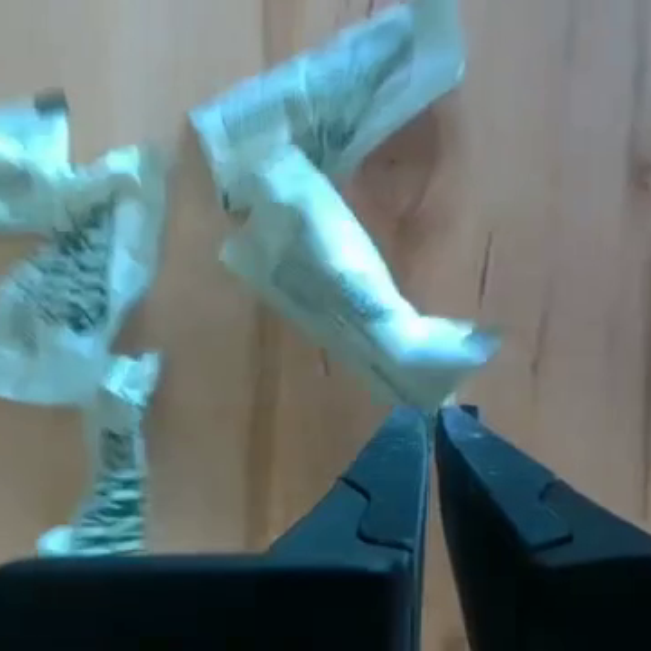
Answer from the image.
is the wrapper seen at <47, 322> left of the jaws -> Yes.
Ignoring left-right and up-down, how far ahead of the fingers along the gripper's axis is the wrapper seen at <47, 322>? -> 23 millimeters in the pointing direction.
